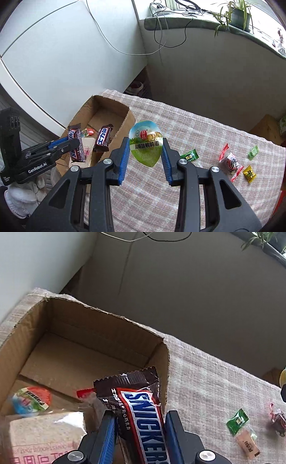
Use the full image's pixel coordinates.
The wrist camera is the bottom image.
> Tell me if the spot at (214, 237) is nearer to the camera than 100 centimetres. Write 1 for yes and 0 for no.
1
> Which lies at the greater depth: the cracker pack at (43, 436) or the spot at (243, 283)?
spot at (243, 283)
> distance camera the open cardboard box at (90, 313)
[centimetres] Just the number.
24.9
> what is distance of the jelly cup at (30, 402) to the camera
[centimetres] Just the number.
18.8
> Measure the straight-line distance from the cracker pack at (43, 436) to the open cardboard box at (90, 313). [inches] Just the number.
6.0
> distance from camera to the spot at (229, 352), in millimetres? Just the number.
867
